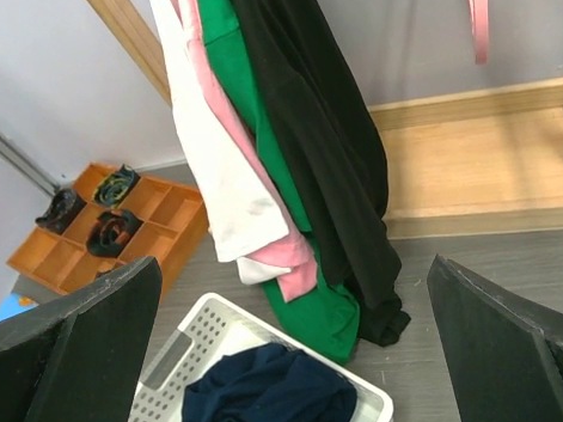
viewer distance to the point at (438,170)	723 mm
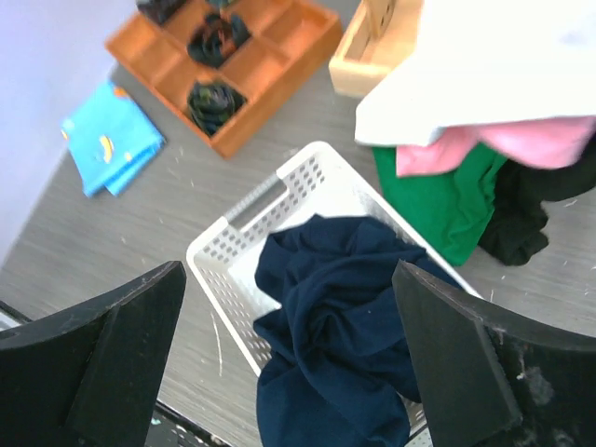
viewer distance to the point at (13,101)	622 mm
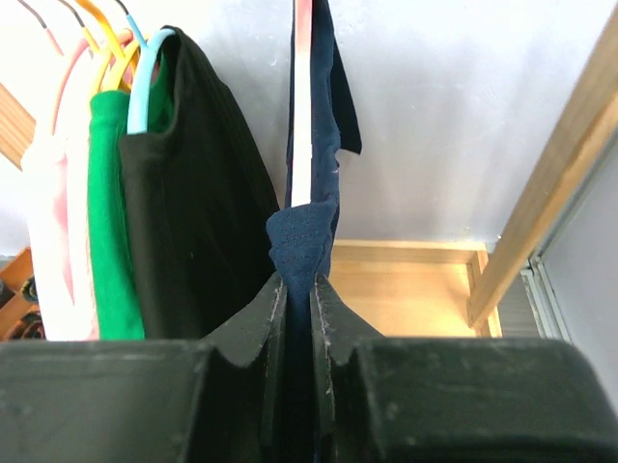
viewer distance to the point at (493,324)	559 mm
